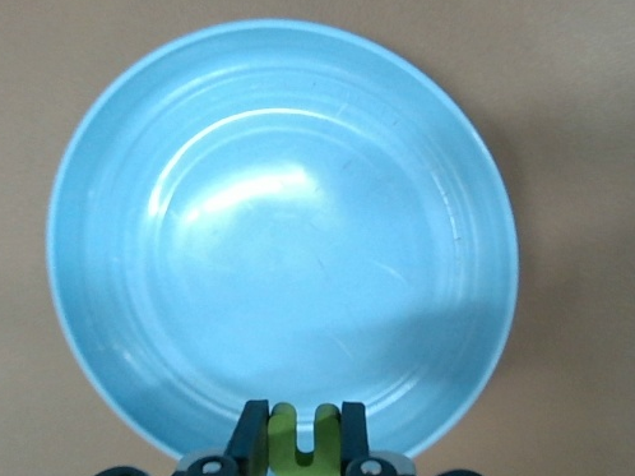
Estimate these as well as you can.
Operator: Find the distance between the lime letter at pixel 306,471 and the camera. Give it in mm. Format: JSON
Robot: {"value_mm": 141}
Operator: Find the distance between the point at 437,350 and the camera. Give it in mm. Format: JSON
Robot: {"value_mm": 213}
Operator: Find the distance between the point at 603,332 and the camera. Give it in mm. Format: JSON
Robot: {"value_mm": 213}
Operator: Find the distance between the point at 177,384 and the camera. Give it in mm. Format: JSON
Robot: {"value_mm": 239}
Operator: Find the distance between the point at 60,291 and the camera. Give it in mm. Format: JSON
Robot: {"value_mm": 224}
